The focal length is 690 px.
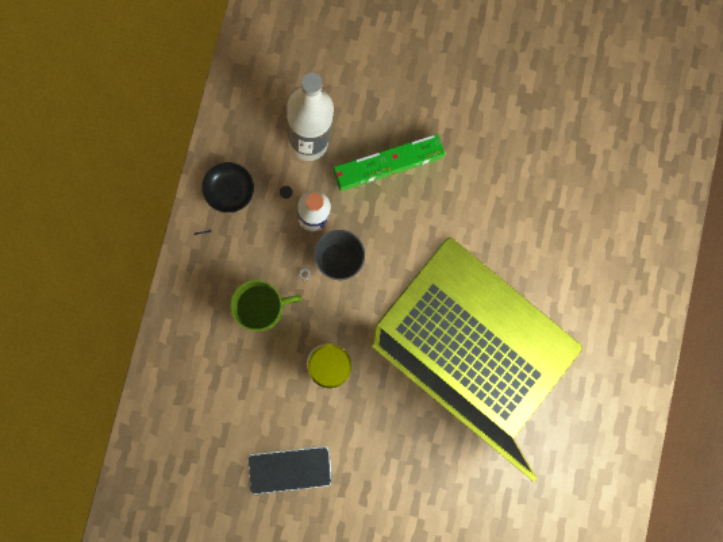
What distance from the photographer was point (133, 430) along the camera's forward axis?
122.1 centimetres

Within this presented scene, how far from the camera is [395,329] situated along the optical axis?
1271mm

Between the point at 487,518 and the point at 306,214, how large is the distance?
644 mm

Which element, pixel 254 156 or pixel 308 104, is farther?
pixel 254 156

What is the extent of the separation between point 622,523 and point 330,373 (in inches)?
24.60

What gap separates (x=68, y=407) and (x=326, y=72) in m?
1.284

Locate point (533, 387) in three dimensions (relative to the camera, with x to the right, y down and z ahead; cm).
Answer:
(31.7, 21.5, 128.5)

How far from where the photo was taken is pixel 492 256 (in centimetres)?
131.4

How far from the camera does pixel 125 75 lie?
2086mm

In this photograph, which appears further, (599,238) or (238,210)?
(599,238)

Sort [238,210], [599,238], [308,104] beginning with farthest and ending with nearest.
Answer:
[599,238]
[238,210]
[308,104]

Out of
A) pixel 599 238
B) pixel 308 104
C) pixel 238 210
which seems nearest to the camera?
pixel 308 104

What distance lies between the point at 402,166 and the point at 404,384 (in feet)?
1.317

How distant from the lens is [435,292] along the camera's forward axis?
4.212 ft

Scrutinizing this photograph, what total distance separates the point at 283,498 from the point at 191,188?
589 millimetres

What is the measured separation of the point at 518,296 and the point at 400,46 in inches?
20.88

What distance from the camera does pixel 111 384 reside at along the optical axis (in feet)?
6.542

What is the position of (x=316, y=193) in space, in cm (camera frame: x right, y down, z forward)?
(-7.4, -12.8, 114.7)

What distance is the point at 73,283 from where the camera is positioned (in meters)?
2.012

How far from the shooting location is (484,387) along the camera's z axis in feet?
4.184

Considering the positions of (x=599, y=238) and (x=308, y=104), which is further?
(x=599, y=238)

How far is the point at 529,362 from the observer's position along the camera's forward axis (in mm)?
1289

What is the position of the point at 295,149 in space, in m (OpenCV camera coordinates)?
(-0.120, -0.221, 1.250)
